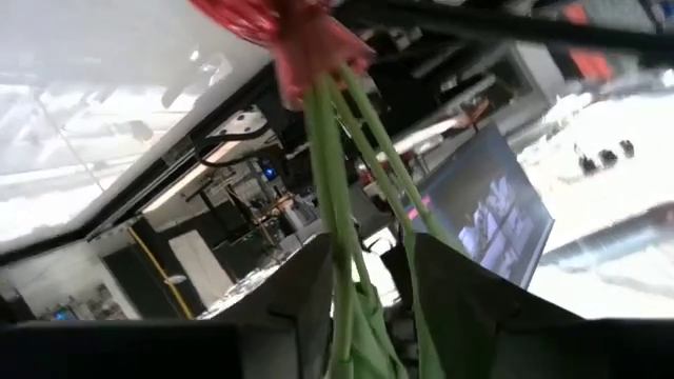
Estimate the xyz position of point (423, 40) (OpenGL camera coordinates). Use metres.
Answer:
(0.139, 0.259, -0.581)

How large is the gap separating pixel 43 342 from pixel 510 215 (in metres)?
1.11

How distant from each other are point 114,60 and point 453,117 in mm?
907

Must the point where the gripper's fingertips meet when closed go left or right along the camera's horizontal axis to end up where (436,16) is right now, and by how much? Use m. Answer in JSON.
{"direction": "right", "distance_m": 0.074}

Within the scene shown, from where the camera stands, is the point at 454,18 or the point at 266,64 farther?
the point at 266,64

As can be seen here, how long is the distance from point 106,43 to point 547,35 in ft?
1.10

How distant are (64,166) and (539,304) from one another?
41.5cm

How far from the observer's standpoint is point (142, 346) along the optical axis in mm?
35

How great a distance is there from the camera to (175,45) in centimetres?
25.7

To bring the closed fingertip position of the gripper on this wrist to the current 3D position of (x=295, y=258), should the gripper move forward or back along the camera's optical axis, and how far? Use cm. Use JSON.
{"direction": "back", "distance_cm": 2.5}

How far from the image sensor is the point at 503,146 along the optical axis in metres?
1.14

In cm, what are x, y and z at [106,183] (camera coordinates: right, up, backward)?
(-29.1, 0.9, -41.6)

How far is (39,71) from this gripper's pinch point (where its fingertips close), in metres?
0.24

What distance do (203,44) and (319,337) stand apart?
10.65 inches

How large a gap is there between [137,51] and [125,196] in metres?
0.28

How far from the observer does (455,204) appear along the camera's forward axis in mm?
870

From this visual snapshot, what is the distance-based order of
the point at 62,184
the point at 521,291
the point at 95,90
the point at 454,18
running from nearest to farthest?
the point at 521,291
the point at 95,90
the point at 454,18
the point at 62,184

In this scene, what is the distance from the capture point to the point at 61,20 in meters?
0.19

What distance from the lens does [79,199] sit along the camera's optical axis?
0.41m

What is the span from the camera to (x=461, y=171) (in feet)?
3.08

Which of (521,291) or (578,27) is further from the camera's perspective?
(578,27)

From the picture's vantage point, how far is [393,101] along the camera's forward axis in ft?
2.15

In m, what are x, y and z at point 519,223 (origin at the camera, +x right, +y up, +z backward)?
(0.538, -0.099, -1.030)

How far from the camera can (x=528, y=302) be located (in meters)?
0.06

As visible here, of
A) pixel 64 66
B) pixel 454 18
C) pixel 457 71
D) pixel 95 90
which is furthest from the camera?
pixel 457 71

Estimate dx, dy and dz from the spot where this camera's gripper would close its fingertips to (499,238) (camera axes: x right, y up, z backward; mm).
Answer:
(424, -112, -829)

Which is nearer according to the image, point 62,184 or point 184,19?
point 184,19
